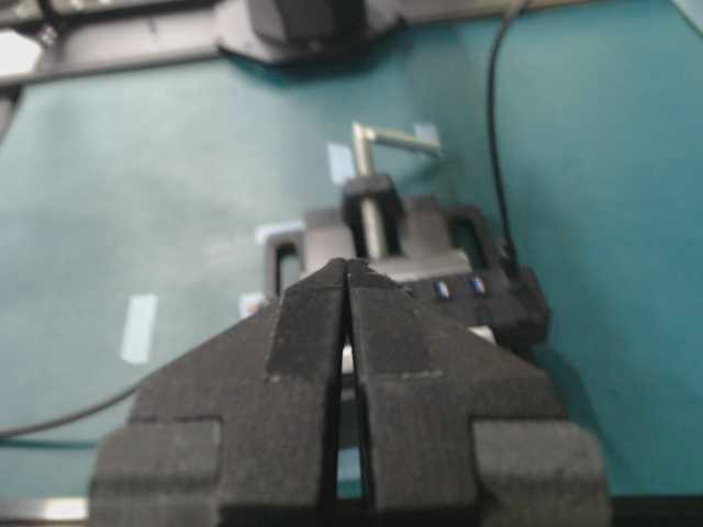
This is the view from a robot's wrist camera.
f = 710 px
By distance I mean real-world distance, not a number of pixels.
The point at column 527, row 142 and the point at column 659, row 323 sit about 211 mm from each other.
The z-distance from the camera to the point at column 345, row 227 is 497 mm.
Relative to the camera, the point at column 527, row 142 sits at a depth of 596 mm.
Comparing the point at column 28, row 497 with the point at column 470, row 255, the object at greater depth is the point at column 470, row 255.
The distance between the camera and the point at column 659, row 323 comes out to 446 mm.
The estimated depth of the point at column 551, row 172 from the camera is 564 mm.
